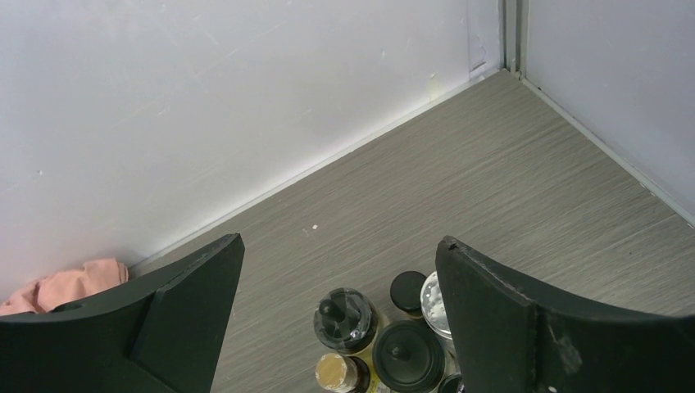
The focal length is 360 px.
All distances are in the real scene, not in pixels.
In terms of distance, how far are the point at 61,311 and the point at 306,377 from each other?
424 millimetres

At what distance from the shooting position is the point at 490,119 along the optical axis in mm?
540

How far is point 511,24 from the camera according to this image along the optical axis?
1.753 feet

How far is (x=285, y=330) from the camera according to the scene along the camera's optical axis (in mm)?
488

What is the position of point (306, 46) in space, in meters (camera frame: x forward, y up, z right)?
(0.482, 0.211, -0.051)

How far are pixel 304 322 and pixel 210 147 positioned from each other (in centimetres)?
30.2

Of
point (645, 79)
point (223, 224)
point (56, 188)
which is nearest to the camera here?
point (645, 79)

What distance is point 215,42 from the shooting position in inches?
17.40

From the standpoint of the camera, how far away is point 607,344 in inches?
2.09

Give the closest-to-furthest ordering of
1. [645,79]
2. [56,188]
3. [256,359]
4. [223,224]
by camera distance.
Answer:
1. [645,79]
2. [256,359]
3. [56,188]
4. [223,224]

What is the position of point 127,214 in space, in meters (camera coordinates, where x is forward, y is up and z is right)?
(0.600, -0.024, -0.368)

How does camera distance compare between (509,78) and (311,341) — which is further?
(509,78)

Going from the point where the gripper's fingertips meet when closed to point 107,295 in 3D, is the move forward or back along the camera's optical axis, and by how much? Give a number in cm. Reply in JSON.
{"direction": "back", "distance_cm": 6.5}

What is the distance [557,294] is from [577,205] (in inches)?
16.34

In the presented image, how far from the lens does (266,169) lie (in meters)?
0.621

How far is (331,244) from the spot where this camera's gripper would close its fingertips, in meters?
0.386

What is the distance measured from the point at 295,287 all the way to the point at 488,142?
1.166 ft

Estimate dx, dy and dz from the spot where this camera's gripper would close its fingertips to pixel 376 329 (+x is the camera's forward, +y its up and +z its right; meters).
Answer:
(0.204, -0.110, 0.036)

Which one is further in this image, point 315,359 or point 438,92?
point 438,92

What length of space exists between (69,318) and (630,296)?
0.465 m

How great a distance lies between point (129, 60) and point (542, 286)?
49.8 cm

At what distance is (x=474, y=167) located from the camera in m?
0.508

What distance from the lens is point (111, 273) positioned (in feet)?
1.957

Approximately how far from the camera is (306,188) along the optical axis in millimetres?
608

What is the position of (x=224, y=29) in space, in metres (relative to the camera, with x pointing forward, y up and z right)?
(0.434, 0.212, -0.147)

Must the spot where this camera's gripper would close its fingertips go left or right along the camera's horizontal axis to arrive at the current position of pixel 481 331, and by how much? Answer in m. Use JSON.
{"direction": "right", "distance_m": 0.043}

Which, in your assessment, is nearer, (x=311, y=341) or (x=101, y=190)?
(x=311, y=341)
